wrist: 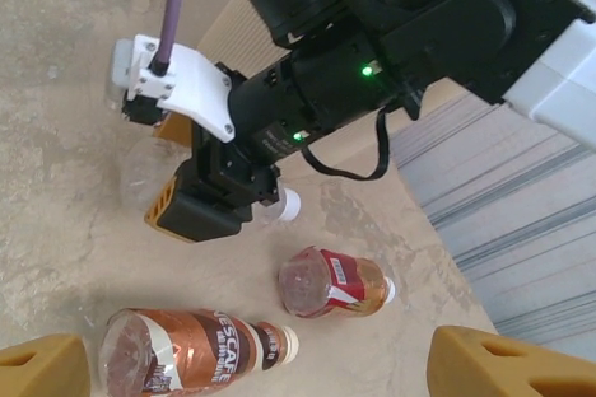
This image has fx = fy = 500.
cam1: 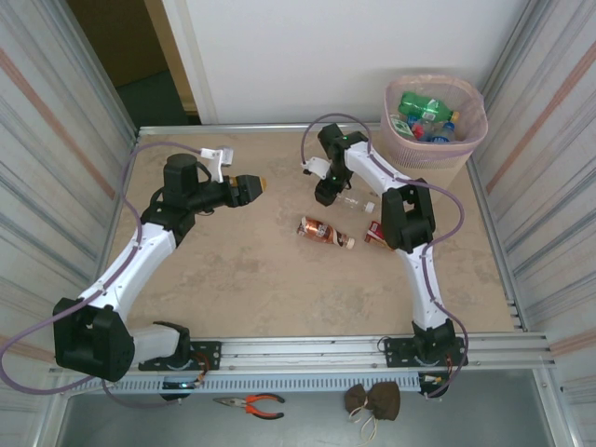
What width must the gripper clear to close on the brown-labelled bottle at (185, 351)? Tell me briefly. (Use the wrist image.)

Looks like 2.0 inches.

